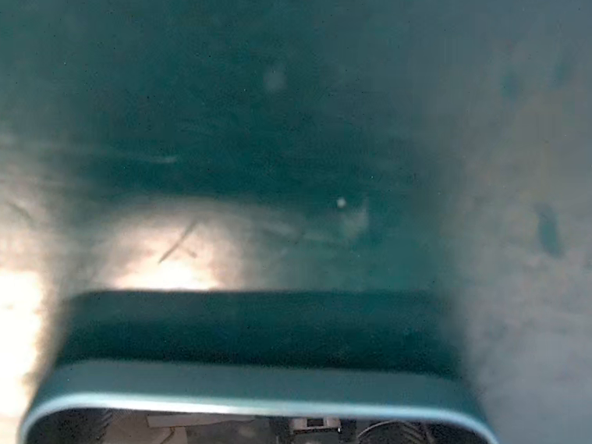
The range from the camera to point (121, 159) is 6.6 cm.
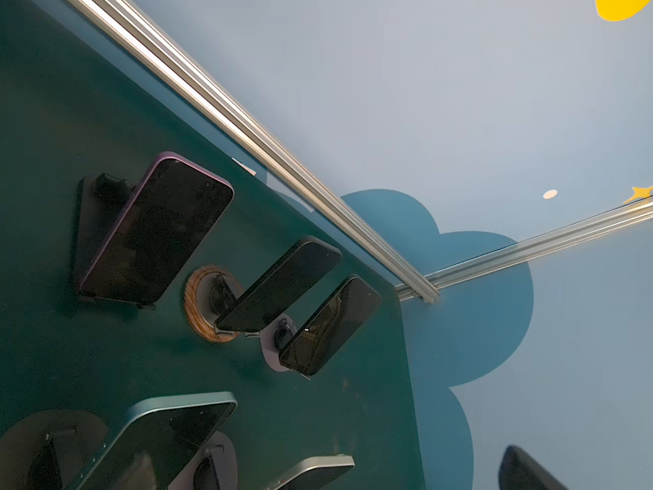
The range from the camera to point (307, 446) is 47.3 cm.
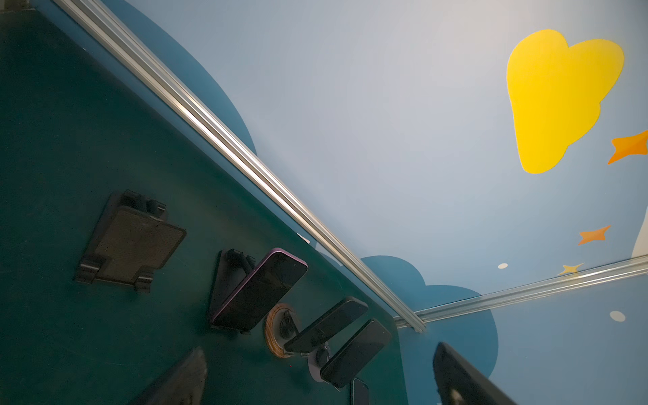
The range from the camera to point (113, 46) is 30.4 cm.
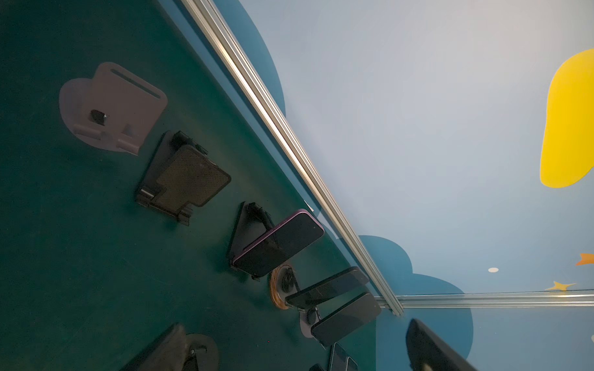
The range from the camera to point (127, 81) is 21.6 cm.
